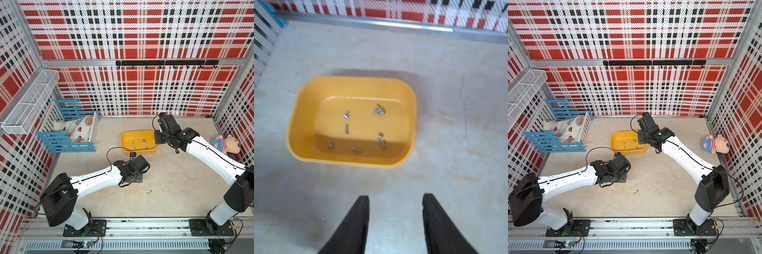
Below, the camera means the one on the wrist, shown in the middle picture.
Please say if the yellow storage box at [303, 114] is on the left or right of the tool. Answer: Going by the photo, left.
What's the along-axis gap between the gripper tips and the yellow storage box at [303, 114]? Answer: Approximately 22 centimetres.
